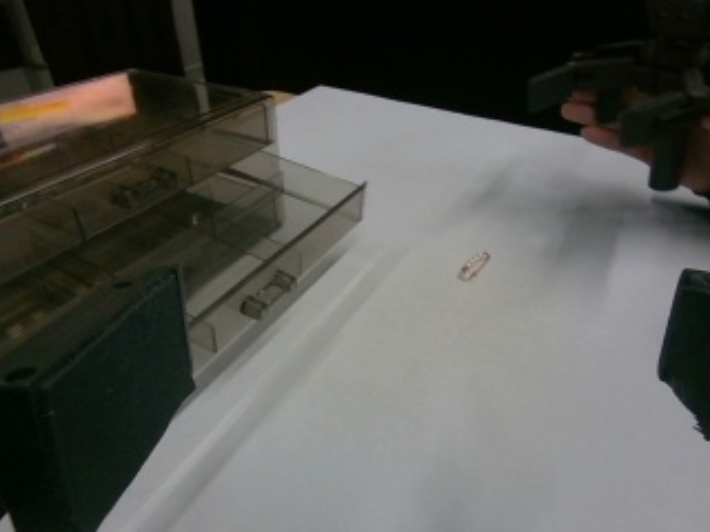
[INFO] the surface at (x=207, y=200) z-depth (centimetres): 31
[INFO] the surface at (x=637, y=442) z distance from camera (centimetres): 23
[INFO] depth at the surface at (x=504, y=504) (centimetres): 21
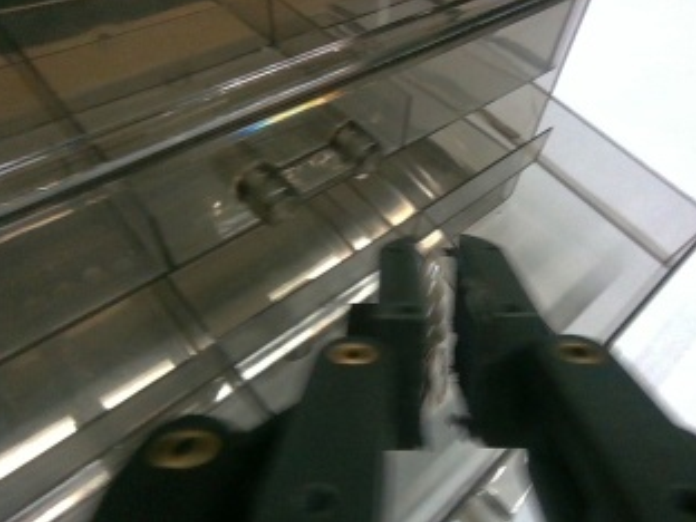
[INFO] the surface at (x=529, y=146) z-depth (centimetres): 18
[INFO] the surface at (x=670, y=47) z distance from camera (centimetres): 33
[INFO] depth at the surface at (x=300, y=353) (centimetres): 19
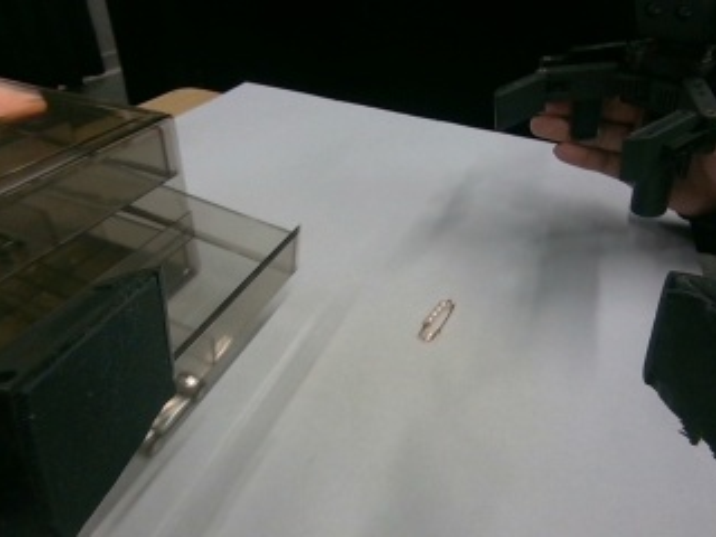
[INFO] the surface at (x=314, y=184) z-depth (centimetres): 42
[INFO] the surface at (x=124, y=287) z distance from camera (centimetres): 8
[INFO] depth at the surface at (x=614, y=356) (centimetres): 28
